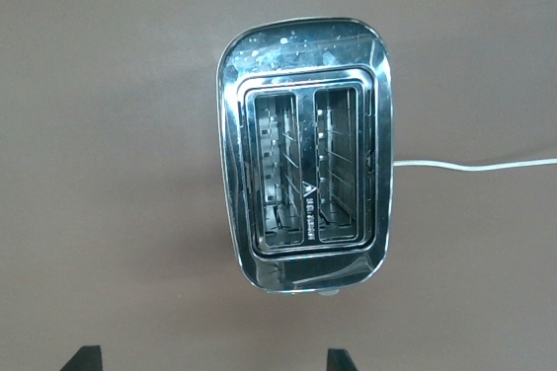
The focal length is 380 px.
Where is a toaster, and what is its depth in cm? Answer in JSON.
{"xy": [305, 207], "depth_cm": 35.5}
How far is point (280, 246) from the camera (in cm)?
36.8
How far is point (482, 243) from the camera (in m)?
0.56
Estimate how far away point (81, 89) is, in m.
0.50
